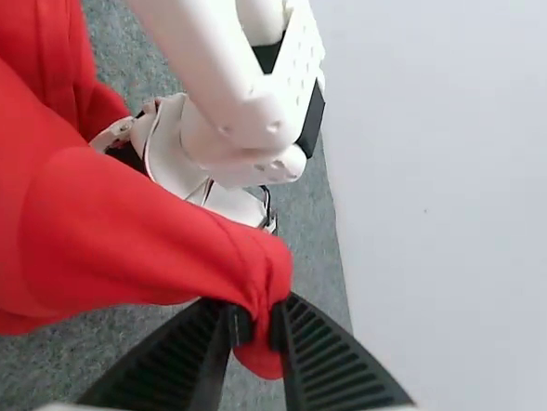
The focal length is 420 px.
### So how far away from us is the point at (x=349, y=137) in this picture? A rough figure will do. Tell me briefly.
0.56 metres.

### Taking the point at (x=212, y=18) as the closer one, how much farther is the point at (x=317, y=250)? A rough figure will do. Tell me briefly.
Roughly 0.45 metres.

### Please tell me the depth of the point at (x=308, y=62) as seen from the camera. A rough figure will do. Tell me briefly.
Approximately 0.18 metres.

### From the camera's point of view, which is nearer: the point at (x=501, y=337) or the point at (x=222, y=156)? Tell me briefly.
The point at (x=222, y=156), I think.

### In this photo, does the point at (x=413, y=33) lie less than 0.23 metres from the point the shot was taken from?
No

